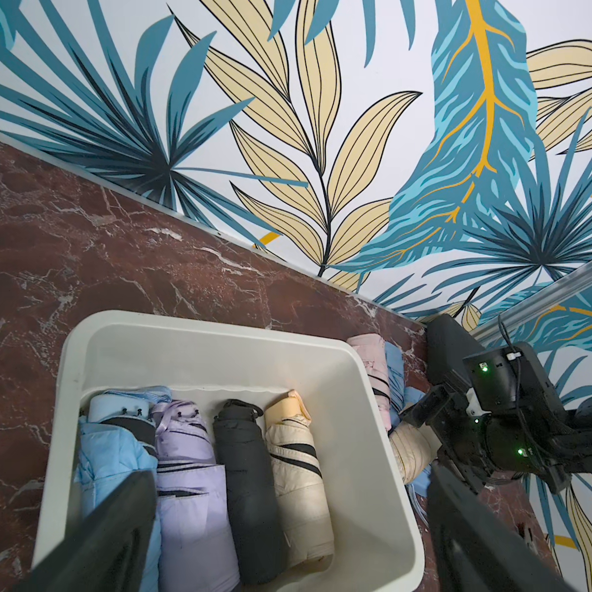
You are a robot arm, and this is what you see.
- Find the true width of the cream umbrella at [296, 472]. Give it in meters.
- About 0.052 meters, judging by the image.
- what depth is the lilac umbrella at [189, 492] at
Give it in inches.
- 11.8 inches from the camera.
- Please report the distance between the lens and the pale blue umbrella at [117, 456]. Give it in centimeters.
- Looks like 27.4 centimeters.
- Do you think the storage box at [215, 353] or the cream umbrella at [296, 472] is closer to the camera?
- The closer one is the storage box.
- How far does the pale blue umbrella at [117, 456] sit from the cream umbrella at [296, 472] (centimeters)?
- Around 18.7 centimeters, point to point.
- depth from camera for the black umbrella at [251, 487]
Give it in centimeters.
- 34.0 centimeters or so.
